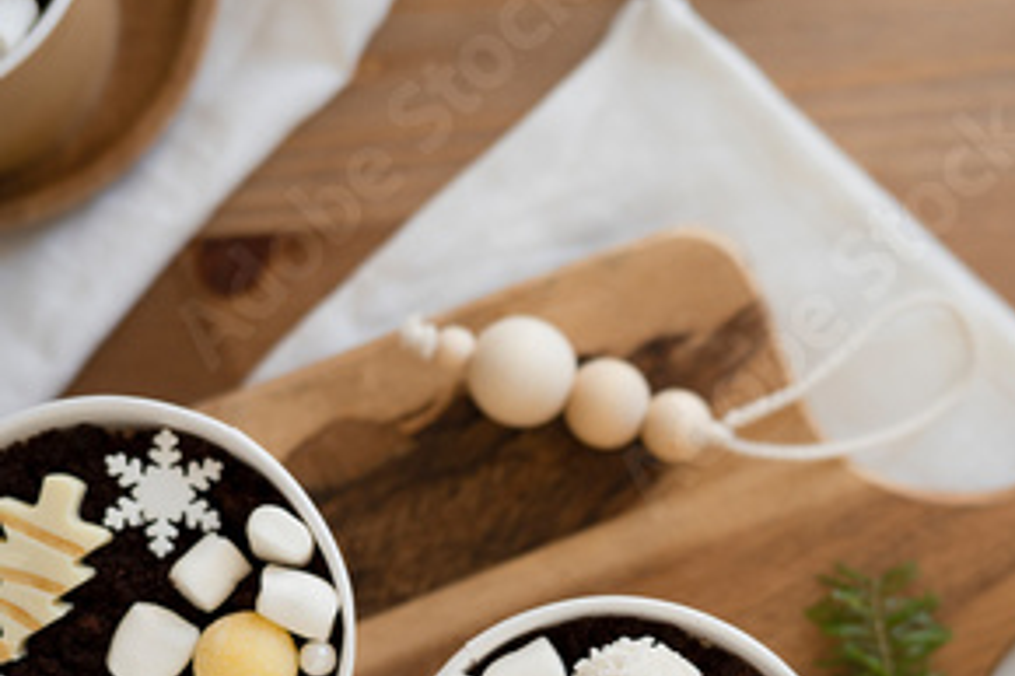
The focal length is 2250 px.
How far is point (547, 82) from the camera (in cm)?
51.3
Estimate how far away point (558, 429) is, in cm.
47.7
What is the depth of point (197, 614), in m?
0.425
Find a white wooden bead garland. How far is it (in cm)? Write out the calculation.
Pixel: (635, 408)
Endpoints: (404, 338), (957, 401)
Apparent size = √((957 - 404)² + (401 - 338)²) = 557 px
True size ≈ 11.5 cm
Depth = focal length · true size / apparent size = 2250 · 11.5 / 557 = 46.5 cm
